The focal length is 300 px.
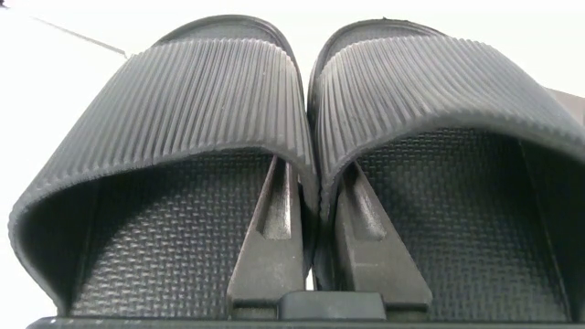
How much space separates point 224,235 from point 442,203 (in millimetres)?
99

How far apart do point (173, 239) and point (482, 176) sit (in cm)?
14.6

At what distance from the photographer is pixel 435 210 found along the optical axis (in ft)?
0.439

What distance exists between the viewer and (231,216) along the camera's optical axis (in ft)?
0.432

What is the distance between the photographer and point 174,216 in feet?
0.454

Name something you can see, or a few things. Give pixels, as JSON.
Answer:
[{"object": "slippers", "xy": [210, 100]}]

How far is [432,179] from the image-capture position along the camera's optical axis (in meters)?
0.140

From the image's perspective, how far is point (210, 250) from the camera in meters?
0.124

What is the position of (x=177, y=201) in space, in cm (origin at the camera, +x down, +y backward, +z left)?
(1.9, -14.2, 5.3)

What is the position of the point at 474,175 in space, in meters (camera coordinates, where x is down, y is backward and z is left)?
(0.006, -0.139, -0.087)

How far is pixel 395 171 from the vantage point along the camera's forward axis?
138 millimetres

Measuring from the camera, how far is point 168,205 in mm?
141

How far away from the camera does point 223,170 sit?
0.469 ft

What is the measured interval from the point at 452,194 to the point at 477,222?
0.016 meters

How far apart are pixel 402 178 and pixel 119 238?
131mm
